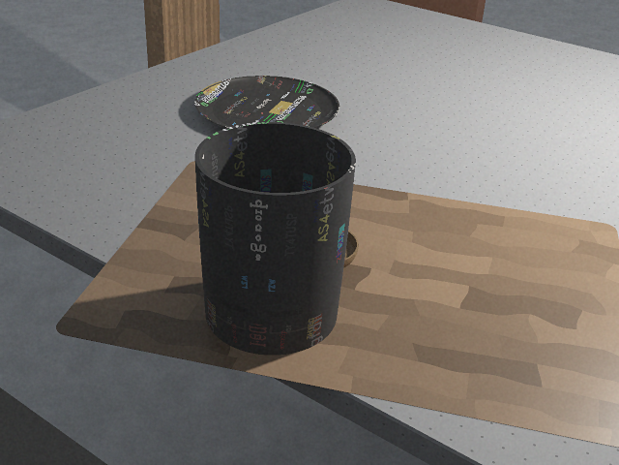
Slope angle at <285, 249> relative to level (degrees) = 89°
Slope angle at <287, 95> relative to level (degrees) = 1°
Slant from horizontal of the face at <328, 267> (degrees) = 88°
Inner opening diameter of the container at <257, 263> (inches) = 5.1 inches
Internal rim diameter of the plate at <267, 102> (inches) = 8.2 inches
